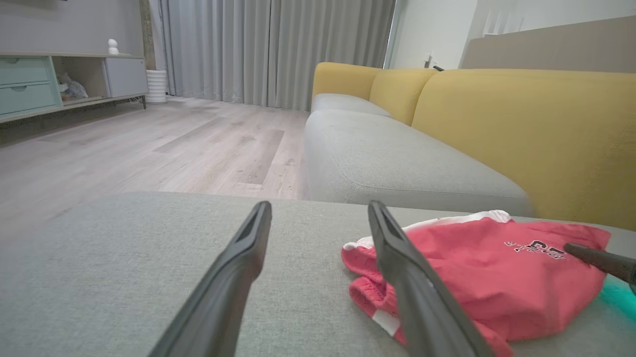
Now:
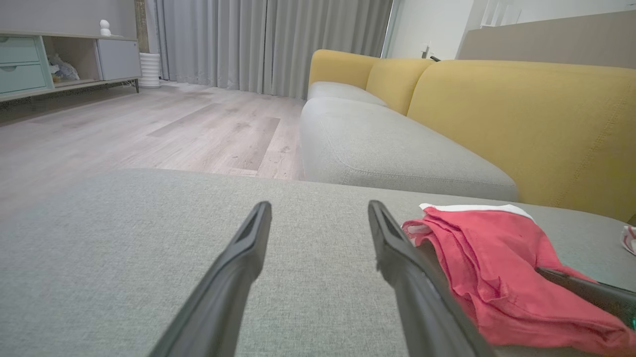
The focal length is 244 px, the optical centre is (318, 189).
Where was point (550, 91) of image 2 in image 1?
[560, 99]
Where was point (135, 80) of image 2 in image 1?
[142, 96]
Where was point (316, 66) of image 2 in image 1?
[319, 78]
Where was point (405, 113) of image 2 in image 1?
[410, 123]
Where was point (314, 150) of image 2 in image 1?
[319, 164]
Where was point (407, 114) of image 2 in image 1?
[411, 125]
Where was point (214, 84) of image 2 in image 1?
[220, 98]
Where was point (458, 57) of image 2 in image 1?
[461, 66]
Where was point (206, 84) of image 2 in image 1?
[212, 98]
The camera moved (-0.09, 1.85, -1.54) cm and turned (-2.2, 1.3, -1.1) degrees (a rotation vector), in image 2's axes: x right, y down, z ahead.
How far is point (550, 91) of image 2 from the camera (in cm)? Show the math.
Match in image 1: (560, 99)
Lens distortion: too large to triangulate
Depth ≈ 66.4 cm
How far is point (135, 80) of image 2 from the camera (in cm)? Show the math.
Match in image 1: (142, 96)
Lens distortion: small
Corrected for the turn = (142, 96) rotated by (2.2, -1.3, 1.1) degrees = (132, 80)
Parallax in x = 132 − 135 = -3 px, too small to triangulate
Depth ≈ 229.4 cm
